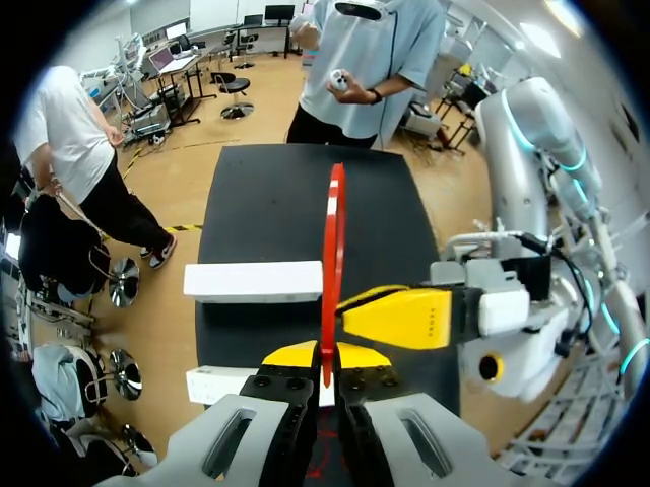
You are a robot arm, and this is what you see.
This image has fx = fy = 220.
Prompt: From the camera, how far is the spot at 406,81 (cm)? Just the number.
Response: 48.7

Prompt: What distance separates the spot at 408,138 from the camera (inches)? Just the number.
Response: 83.7

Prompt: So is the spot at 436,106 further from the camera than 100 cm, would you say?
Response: yes

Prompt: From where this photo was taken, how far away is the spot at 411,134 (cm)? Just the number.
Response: 218.1

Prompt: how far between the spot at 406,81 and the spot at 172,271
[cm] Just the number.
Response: 158.5

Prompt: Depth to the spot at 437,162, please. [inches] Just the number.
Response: 81.1

